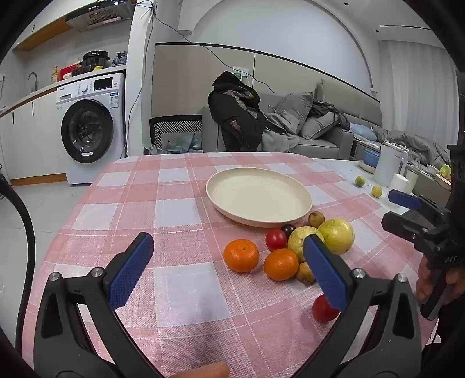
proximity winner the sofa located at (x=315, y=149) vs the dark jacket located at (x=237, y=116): the dark jacket
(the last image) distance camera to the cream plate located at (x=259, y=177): 0.40m
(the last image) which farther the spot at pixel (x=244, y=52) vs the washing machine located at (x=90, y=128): the spot at pixel (x=244, y=52)
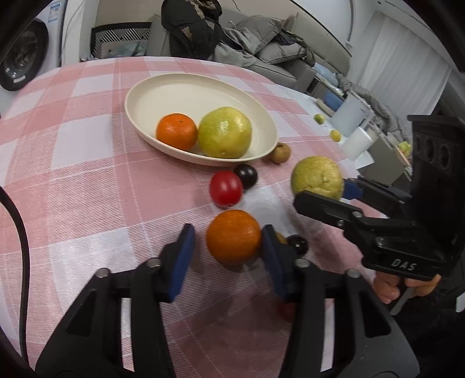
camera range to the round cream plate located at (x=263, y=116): 0.25m
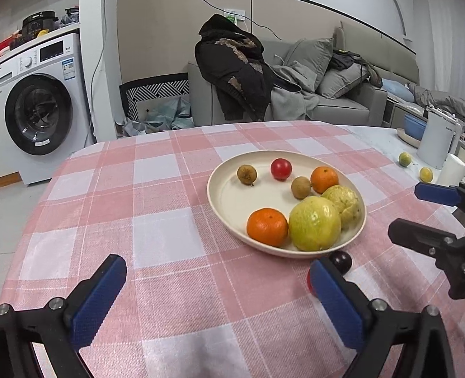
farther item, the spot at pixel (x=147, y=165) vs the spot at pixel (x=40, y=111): the spot at pixel (x=40, y=111)
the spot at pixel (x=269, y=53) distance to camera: 1.52m
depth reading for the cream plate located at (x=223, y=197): 0.27m
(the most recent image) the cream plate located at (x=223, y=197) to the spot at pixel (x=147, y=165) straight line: 0.16m
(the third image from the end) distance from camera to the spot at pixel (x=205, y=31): 1.34m
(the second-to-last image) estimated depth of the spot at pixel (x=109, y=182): 0.13m
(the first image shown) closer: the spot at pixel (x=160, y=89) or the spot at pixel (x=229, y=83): the spot at pixel (x=229, y=83)
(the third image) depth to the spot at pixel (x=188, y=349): 0.13m
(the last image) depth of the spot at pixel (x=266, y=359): 0.13m
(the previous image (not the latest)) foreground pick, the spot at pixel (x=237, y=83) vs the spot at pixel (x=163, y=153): the spot at pixel (x=163, y=153)
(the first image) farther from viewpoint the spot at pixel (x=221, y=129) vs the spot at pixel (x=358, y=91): the spot at pixel (x=358, y=91)
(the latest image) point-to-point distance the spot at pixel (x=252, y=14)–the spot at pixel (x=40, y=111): 1.71m
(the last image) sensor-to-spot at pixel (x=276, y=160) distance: 0.31m
